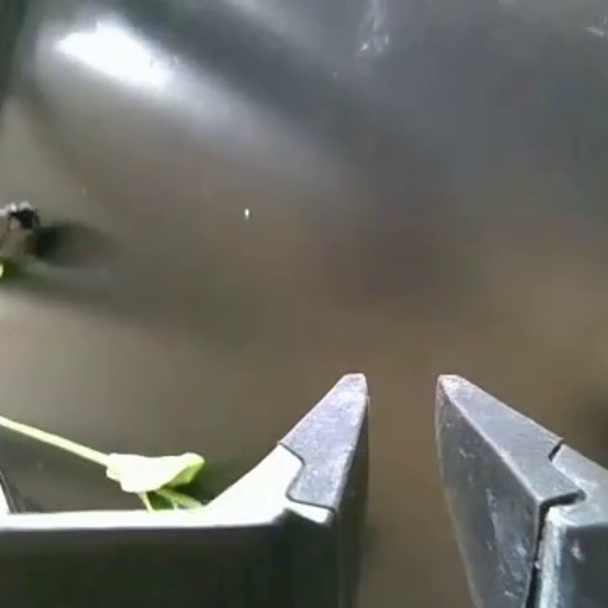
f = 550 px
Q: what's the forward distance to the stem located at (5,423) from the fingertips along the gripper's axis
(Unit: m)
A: 0.249 metres.
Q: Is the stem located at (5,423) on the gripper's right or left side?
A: Left, that's it.
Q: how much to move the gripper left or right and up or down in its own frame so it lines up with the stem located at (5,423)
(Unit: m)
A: It's 0.273 metres to the left and 0.167 metres down in the gripper's frame.
